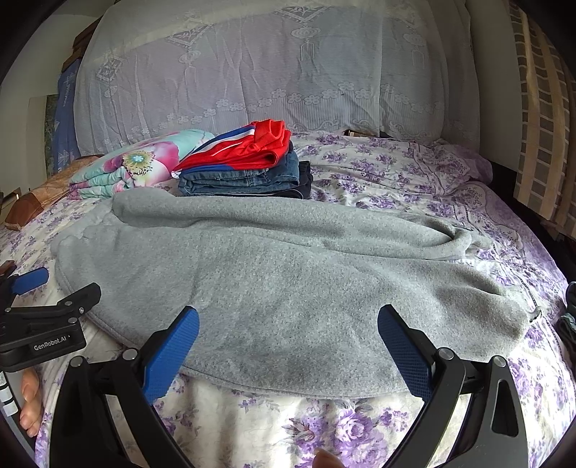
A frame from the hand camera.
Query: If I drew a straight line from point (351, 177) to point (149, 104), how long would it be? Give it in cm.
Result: 85.1
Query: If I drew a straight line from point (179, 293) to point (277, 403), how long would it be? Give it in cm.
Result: 13.5
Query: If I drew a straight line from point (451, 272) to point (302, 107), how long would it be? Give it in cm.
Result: 64.6
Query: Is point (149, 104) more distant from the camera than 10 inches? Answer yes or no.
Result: yes
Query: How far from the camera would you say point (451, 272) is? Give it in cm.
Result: 19.8
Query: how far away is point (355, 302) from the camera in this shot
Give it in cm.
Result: 18.3
